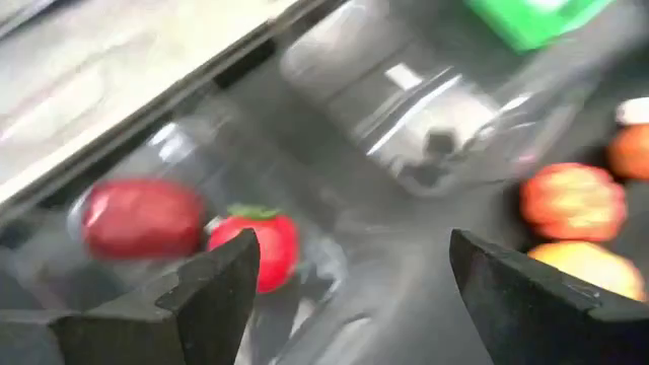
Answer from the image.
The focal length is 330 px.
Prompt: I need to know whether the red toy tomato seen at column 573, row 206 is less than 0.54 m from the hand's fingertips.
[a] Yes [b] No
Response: [a] Yes

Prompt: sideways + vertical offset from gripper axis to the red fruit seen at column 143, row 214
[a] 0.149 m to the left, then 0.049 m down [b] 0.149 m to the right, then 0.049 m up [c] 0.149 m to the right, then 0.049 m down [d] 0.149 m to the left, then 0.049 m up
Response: [a] 0.149 m to the left, then 0.049 m down

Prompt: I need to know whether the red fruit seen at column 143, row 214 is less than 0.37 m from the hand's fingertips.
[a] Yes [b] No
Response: [a] Yes

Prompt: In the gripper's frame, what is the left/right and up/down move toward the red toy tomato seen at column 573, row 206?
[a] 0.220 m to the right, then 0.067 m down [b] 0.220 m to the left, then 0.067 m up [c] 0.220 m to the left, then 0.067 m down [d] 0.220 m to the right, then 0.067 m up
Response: [a] 0.220 m to the right, then 0.067 m down

